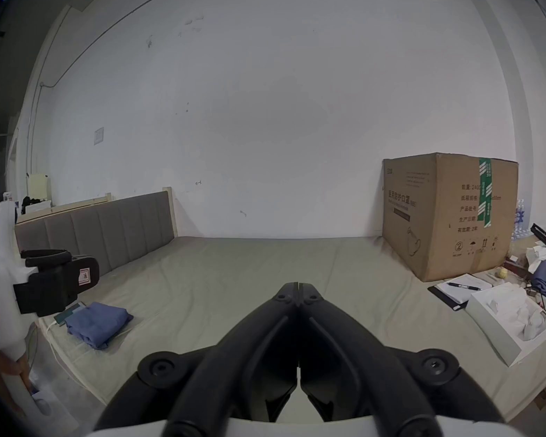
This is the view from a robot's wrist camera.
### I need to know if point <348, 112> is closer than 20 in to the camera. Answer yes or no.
no

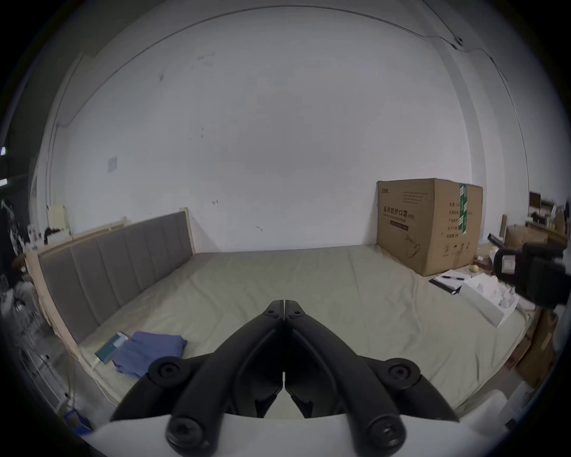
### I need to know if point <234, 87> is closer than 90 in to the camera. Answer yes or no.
yes

